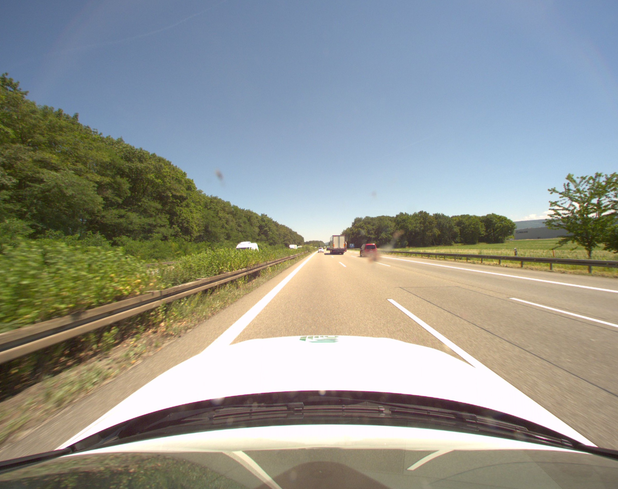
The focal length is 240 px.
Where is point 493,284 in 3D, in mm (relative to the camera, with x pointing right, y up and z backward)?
(7060, -1502, -8912)

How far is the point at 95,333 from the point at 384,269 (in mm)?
14465

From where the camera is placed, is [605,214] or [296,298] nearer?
[296,298]

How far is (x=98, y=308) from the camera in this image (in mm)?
3465

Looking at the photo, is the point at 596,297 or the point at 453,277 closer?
the point at 596,297

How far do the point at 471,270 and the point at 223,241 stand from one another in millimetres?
62566

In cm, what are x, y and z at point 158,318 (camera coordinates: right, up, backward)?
(-282, -137, -455)

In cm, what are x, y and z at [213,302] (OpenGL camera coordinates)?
(-258, -154, -651)

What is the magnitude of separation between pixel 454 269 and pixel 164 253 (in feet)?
142

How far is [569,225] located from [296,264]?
21169 millimetres

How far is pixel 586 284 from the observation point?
830 cm

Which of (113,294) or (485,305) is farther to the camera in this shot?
(485,305)

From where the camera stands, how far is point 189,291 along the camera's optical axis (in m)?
5.83

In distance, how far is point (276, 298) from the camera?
286 inches

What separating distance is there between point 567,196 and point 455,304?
18.7 m

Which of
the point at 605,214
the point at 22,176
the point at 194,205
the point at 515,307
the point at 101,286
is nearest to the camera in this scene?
the point at 101,286

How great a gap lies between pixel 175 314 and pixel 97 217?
4247 centimetres

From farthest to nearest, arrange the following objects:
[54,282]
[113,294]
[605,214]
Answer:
[605,214] → [113,294] → [54,282]

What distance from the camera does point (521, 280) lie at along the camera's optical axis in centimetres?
973

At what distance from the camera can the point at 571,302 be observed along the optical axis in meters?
5.94

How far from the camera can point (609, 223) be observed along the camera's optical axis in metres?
16.4

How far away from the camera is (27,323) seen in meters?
2.72

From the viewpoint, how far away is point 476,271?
13.4 meters
